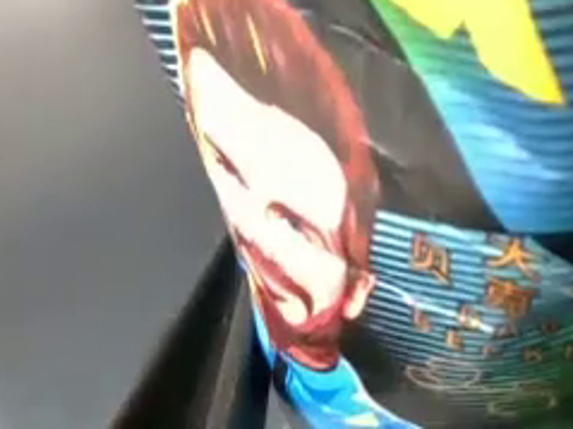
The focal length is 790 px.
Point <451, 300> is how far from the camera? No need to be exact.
6 centimetres
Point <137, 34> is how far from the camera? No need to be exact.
26 centimetres
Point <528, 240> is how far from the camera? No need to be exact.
6 centimetres
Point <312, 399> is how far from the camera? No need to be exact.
9 centimetres
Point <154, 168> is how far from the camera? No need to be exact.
22 centimetres
